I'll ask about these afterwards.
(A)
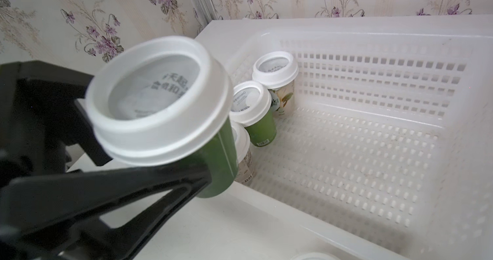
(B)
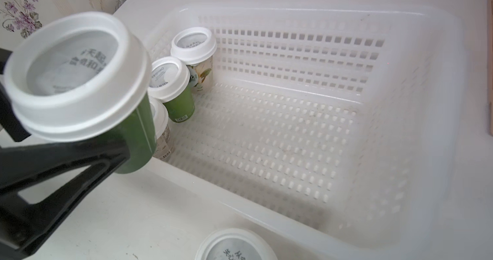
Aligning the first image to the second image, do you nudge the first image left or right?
left
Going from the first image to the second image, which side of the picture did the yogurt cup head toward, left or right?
left
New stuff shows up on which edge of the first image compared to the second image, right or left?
left
